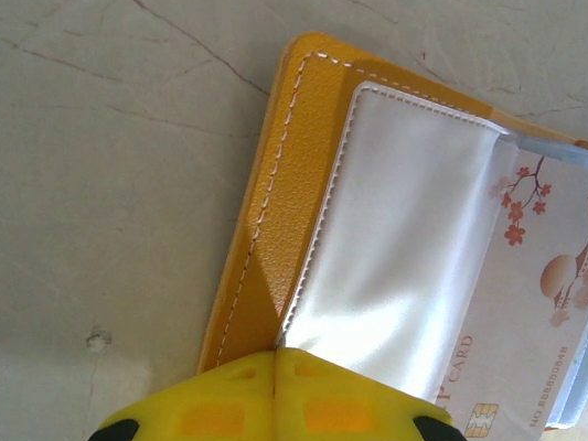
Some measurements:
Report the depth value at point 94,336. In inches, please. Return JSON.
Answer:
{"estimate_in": 2.9}
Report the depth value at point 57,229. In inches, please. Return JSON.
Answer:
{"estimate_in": 2.6}
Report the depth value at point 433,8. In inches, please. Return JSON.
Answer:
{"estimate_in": 3.7}
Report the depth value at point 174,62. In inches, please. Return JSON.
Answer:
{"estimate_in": 2.7}
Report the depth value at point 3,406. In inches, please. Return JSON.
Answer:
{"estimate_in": 2.7}
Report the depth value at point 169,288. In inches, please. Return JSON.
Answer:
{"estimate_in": 3.1}
